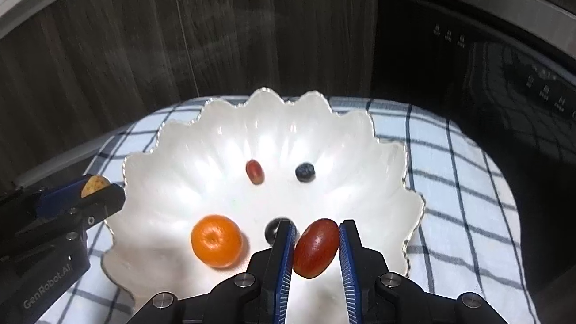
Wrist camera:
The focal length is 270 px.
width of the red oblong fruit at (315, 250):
1.9 cm
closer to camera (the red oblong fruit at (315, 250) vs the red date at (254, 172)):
the red oblong fruit
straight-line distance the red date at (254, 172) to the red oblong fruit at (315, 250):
18.2 cm
